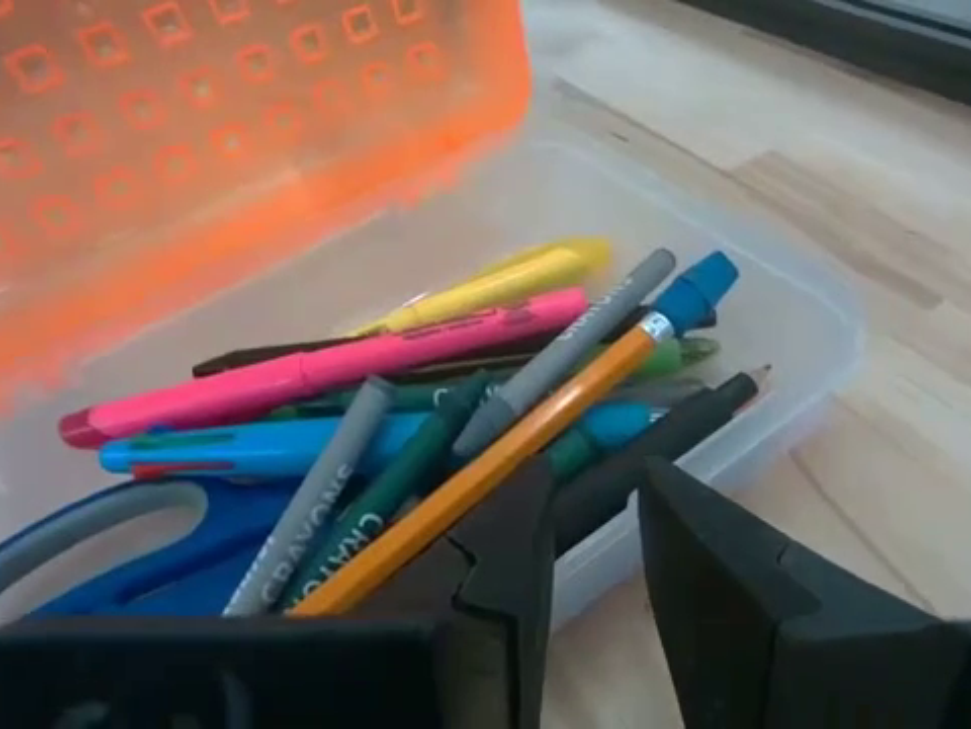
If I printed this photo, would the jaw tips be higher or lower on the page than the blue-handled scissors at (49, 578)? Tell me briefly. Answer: The jaw tips are higher in the photo.
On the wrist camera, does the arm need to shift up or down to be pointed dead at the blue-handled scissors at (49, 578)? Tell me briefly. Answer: Go down to aim at the blue-handled scissors at (49, 578).
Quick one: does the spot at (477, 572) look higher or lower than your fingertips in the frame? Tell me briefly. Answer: The spot at (477, 572) is lower in the frame.
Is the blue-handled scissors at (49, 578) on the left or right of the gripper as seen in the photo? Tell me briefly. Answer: Left, I think.
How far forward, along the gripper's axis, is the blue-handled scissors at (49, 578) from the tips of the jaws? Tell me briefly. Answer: About 3.7 centimeters.
